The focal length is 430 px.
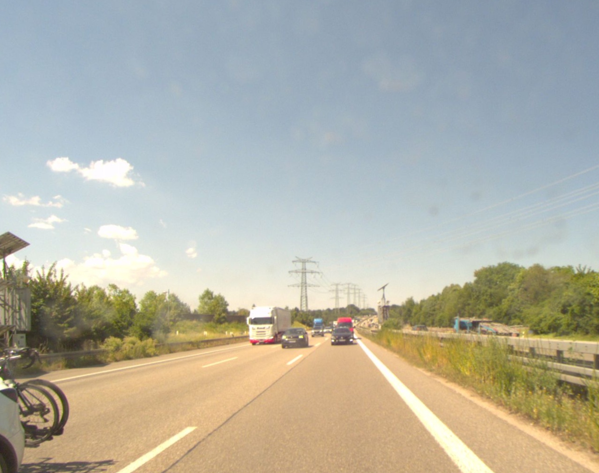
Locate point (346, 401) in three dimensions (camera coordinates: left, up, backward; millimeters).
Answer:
(-1070, -3651, -8989)

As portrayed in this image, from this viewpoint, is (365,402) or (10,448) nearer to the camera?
(10,448)

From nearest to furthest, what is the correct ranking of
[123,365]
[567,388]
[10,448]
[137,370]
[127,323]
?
[10,448] < [567,388] < [137,370] < [123,365] < [127,323]

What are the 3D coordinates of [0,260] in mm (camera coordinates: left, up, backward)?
(14521, -1392, -22818)

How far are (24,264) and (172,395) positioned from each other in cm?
2134

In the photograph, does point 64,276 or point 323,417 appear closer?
point 323,417

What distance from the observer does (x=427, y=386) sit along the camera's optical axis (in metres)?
10.6

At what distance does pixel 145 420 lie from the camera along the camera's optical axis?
315 inches

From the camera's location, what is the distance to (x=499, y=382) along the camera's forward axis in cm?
770

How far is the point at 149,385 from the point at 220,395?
3.89 m

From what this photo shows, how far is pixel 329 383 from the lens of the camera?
38.8ft

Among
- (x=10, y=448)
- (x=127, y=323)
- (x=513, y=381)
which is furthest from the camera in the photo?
(x=127, y=323)

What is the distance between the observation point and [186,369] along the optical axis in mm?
18266

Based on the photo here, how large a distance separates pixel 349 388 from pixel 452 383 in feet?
9.09

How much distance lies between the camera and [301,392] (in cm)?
1046

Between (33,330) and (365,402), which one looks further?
(33,330)

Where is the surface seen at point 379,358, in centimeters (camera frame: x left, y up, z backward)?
(-392, -582, -1960)

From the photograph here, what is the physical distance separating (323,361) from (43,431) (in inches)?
607

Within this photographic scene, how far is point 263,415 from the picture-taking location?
25.5 ft

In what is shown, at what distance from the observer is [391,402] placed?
8.58m

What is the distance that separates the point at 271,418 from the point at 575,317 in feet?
166

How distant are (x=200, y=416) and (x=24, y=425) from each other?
397 cm

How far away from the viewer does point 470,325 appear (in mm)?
55105
